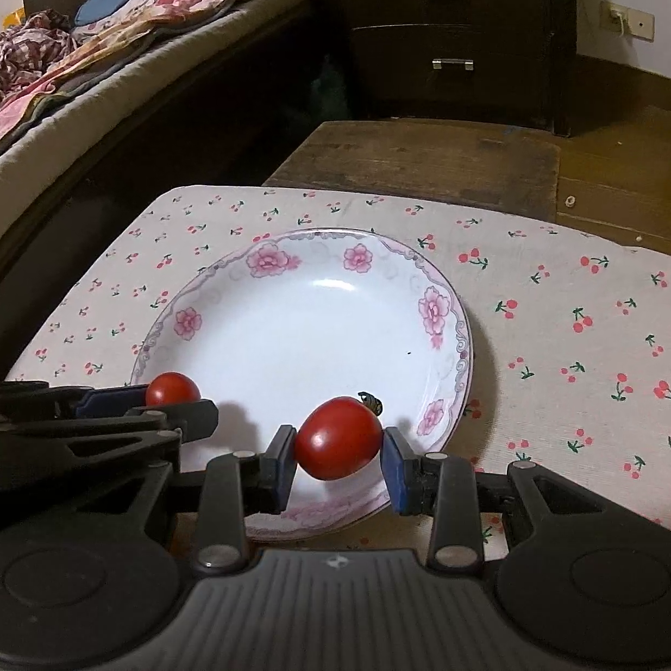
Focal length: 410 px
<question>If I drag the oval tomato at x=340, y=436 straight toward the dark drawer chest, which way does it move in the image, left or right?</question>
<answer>right</answer>
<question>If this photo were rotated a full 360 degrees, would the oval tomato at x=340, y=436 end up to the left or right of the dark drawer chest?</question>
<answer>left</answer>
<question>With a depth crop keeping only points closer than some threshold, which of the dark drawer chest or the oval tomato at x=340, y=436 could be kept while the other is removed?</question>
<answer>the oval tomato</answer>
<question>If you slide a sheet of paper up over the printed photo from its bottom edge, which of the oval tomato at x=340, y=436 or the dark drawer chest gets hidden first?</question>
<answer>the oval tomato</answer>
